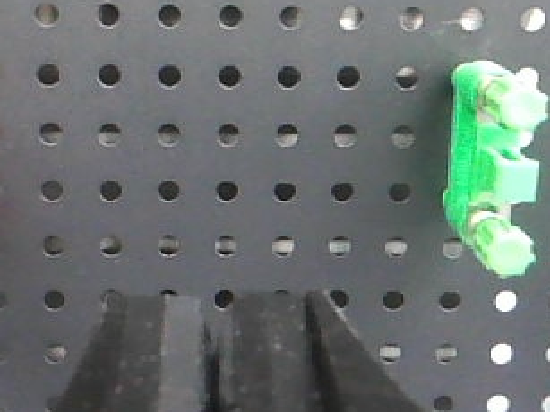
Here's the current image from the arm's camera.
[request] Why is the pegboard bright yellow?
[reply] It isn't yellow; it's dark grey.
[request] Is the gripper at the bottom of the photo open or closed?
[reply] It looks closed.
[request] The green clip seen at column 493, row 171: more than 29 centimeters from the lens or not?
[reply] No.
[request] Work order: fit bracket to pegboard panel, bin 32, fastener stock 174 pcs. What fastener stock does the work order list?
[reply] The work order lists a fastener stock of 174 pcs.
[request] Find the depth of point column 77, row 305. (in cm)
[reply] 25.1
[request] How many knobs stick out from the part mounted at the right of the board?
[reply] There are two knobs on it.
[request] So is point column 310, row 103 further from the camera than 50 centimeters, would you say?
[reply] No.
